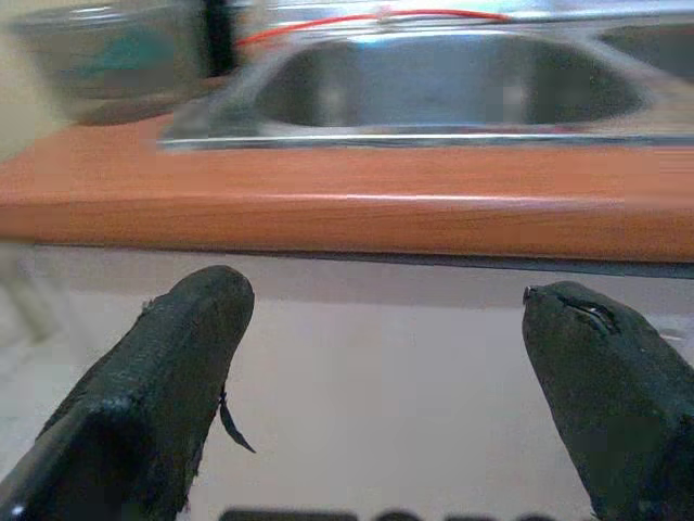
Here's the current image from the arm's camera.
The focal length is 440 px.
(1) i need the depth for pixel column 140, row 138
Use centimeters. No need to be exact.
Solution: The depth is 32cm.
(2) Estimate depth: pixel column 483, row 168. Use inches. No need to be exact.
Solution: About 10in from the camera.
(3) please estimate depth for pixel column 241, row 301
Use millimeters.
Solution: Looks like 95mm.
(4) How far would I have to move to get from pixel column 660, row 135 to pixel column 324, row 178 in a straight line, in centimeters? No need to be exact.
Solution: Roughly 21cm.
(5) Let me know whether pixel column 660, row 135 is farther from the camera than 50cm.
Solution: no
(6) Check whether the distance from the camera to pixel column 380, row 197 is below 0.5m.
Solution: yes
